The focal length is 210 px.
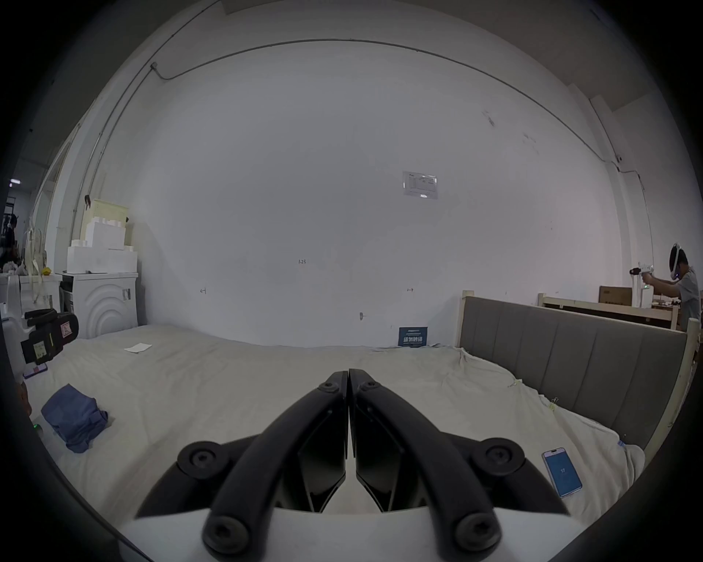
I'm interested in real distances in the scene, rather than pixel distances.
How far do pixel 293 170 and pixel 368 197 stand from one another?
47.2cm

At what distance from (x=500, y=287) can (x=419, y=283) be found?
0.613 meters

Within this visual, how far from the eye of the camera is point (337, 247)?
1112 millimetres

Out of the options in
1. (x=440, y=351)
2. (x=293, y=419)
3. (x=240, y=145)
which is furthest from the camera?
(x=240, y=145)

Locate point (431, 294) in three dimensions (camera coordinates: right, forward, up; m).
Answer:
(0.459, 1.145, -0.073)

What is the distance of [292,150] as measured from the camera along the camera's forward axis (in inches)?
42.61

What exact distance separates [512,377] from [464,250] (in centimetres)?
80.7

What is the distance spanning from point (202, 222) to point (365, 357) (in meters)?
1.257

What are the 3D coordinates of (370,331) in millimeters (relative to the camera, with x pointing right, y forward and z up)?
(102, 1131, -278)

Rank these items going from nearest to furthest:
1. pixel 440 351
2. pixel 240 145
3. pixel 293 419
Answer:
pixel 293 419
pixel 440 351
pixel 240 145

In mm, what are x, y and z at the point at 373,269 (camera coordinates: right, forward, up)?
(116, 1125, 64)

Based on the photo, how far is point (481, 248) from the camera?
1156 mm

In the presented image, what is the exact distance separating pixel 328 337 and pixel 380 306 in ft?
1.106

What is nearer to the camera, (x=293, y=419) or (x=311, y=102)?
(x=293, y=419)

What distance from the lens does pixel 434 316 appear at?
1.149 metres

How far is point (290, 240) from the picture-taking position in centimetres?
109.8

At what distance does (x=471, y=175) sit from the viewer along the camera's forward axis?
3.752 feet

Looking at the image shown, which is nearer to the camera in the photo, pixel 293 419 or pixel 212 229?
pixel 293 419

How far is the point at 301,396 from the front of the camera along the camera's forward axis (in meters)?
0.577

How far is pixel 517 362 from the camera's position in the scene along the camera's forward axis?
0.579m

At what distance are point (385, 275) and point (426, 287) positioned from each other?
9.83 inches

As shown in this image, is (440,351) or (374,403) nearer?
(374,403)

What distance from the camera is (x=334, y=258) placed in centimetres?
111.3
